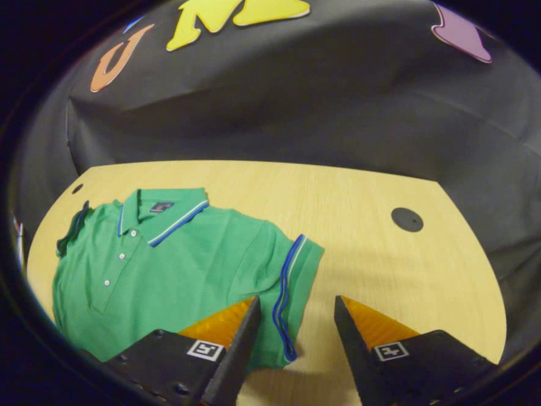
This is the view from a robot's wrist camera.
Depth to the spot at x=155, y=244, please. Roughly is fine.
0.21 metres
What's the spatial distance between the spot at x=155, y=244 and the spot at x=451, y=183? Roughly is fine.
0.56 metres
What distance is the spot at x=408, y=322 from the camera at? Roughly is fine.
0.12 metres
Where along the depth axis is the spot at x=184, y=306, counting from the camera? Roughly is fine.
0.14 metres
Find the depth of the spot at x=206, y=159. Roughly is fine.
0.44 metres
